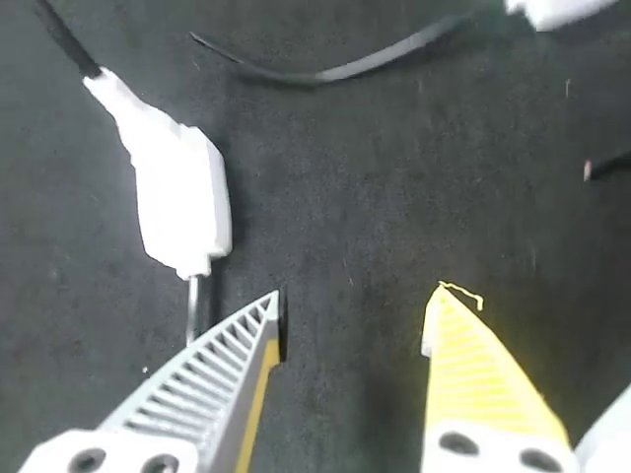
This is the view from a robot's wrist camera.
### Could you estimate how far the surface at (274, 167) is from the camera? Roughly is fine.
18 centimetres.

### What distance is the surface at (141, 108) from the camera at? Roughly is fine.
15 centimetres.

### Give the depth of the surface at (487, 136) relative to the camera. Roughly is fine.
16 centimetres.

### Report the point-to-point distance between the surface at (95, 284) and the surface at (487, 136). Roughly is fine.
16 centimetres.

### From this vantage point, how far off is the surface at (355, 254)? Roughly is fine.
16 centimetres.

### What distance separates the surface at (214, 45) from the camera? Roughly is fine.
20 centimetres.

